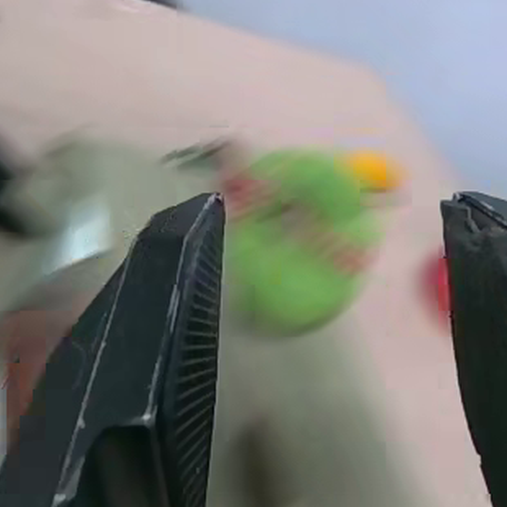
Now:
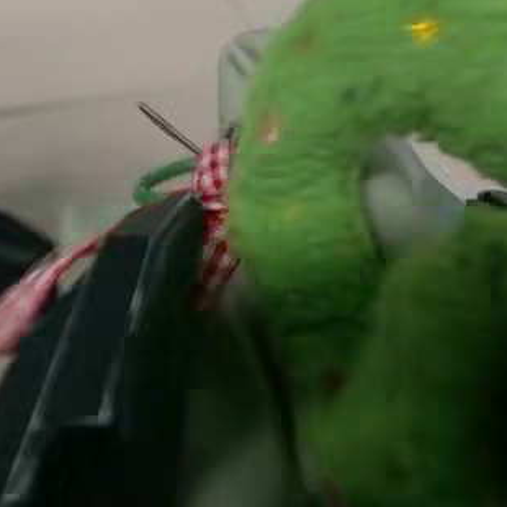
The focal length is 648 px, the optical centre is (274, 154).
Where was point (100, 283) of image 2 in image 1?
on the gripper
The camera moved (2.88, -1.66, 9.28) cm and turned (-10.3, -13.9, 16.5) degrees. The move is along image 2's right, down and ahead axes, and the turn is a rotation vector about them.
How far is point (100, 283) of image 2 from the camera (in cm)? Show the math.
In image 1: it moves with the camera, so can't triangulate
Estimated depth ≈ 7.0 cm
